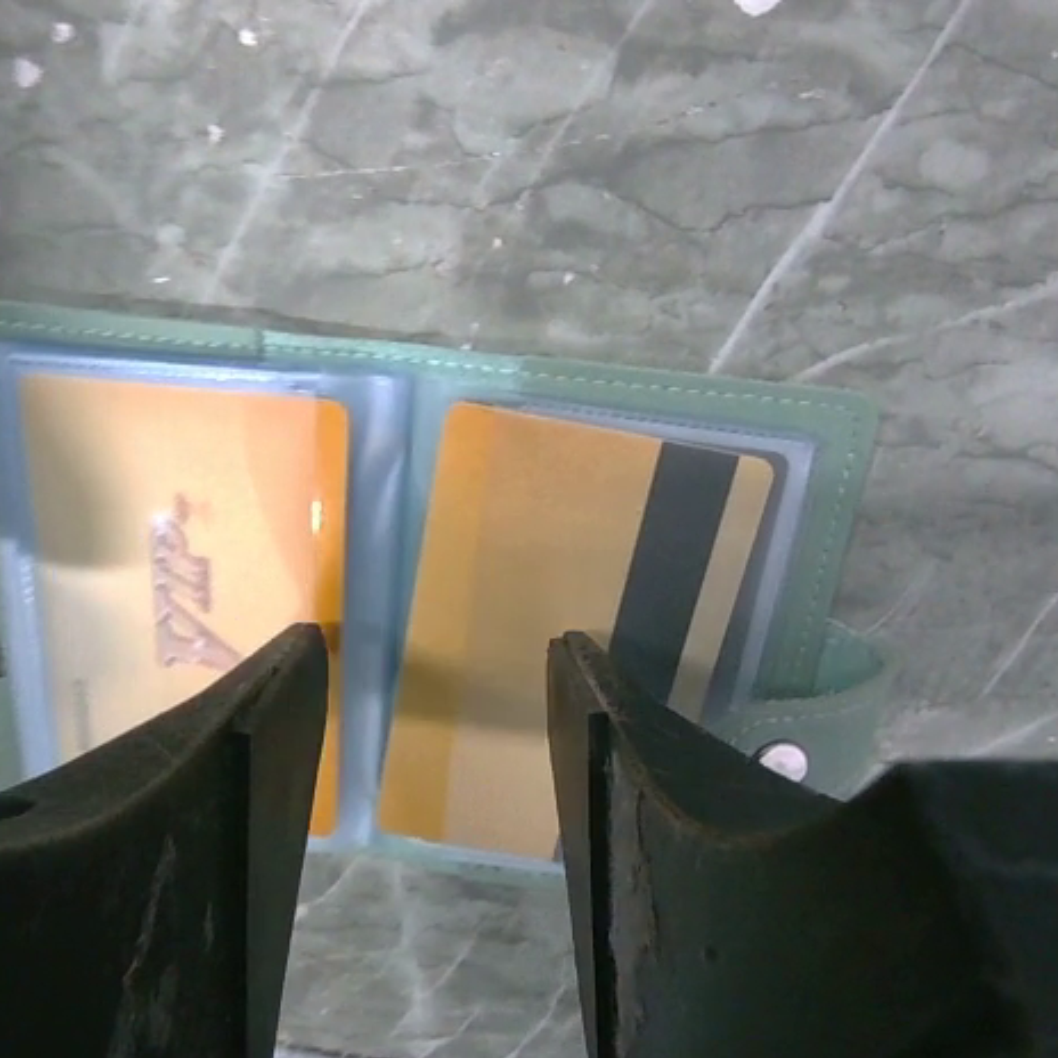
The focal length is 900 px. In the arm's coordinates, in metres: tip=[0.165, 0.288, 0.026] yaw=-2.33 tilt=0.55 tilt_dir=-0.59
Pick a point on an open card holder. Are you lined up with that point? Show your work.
Open card holder: at (824, 468)
Where the gripper would land: (461, 609)
Offset right in the image ≈ 0.062 m
Offset up in the image ≈ 0.027 m
Image right, in the arm's axes = (cos(yaw), sin(yaw)) = (cos(-2.33), sin(-2.33)) = (-0.688, -0.725)
Image up, in the arm's axes = (-sin(yaw), cos(yaw)) = (0.725, -0.688)
Move = offset right · image right + offset up · image up = 0.062 · (-0.688, -0.725) + 0.027 · (0.725, -0.688) = (-0.023, -0.064) m
Target = tip + move = (0.165, 0.288) + (-0.023, -0.064) = (0.142, 0.224) m
Distance to move = √((-0.023)² + (-0.064)²) = 0.068 m
Lined up (within 0.02 m)? 0.068 ≥ 0.02, so no
